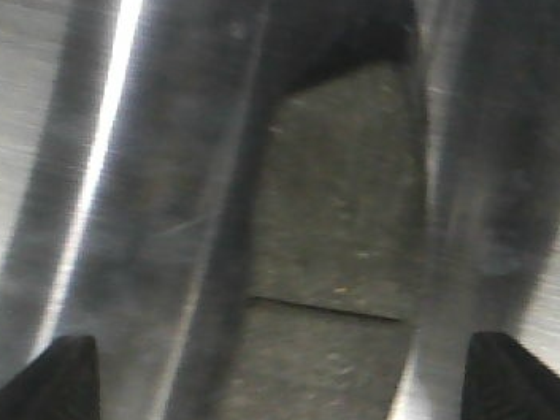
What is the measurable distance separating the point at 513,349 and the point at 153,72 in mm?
92

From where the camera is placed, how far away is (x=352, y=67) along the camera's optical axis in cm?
15.7

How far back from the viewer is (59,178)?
6.66 inches

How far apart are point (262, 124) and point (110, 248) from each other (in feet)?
0.140

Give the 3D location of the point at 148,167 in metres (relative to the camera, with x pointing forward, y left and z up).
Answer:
(0.167, 0.028, 0.009)

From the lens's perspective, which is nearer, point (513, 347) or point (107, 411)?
point (513, 347)

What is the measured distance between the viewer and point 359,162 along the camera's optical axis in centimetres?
15.1

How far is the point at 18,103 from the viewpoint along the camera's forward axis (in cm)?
16.7

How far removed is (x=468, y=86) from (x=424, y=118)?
0.044 ft

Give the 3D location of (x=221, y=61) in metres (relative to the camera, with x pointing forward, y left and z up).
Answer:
(0.162, 0.012, 0.031)

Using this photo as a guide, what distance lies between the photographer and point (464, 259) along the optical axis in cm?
16.2

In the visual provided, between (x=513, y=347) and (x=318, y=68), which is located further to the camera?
(x=318, y=68)

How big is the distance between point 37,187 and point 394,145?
0.253 ft

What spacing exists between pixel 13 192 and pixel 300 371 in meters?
0.072

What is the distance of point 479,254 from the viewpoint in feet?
0.531

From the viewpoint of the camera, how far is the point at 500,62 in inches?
6.13

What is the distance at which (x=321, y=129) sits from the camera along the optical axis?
0.500 feet

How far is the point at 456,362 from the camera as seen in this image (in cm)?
16.7

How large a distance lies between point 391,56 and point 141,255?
0.220 ft

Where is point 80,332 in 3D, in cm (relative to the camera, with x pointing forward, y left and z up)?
(17.5, 4.4, -2.7)

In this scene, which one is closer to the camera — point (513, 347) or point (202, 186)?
point (513, 347)
